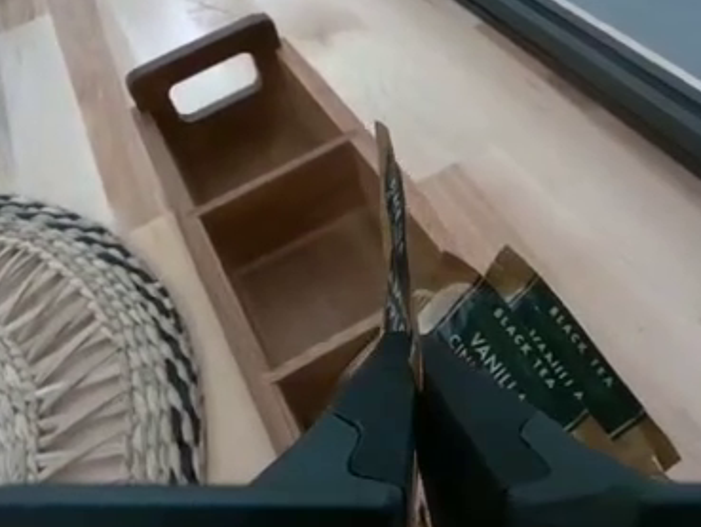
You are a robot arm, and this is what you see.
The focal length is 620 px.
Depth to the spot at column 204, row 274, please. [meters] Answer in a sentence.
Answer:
From the lens, the spot at column 204, row 274 is about 0.207 meters away.
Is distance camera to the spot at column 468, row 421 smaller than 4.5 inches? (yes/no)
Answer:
Yes.
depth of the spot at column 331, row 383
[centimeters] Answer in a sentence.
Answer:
The spot at column 331, row 383 sits 18.4 centimeters from the camera.
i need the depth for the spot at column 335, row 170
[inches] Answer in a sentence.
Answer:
The spot at column 335, row 170 appears at a camera distance of 9.4 inches.
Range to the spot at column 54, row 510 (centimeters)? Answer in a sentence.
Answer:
Seen from the camera, the spot at column 54, row 510 lies at a depth of 3.6 centimeters.
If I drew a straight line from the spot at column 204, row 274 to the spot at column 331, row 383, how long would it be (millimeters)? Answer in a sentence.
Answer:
In the real scene, the spot at column 204, row 274 and the spot at column 331, row 383 are separated by 58 millimeters, point to point.
